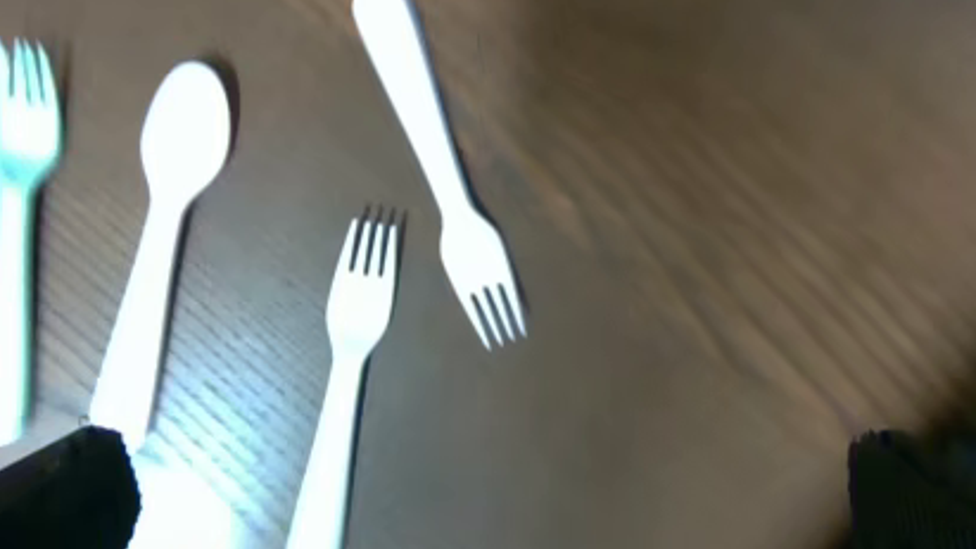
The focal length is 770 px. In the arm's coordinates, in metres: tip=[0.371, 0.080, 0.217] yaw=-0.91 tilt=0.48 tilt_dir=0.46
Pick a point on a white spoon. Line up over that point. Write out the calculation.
White spoon: at (184, 141)
Where the gripper would land: (420, 284)
Gap right in the picture ≈ -0.098 m
Gap up in the picture ≈ 0.058 m
Picture right, in the arm's axes = (cos(yaw), sin(yaw)) = (cos(-0.91), sin(-0.91)) = (0.614, -0.790)
Picture up, in the arm's axes = (-sin(yaw), cos(yaw)) = (0.790, 0.614)
Move = gap right × picture right + gap up × picture up = -0.098 × (0.614, -0.790) + 0.058 × (0.790, 0.614) = (-0.014, 0.113) m
Target = tip + move = (0.371, 0.080) + (-0.014, 0.113) = (0.357, 0.193) m
Length of the move = √((-0.014)² + 0.113²) = 0.114 m
Lined up already (within 0.02 m)? 0.114 ≥ 0.02, so no
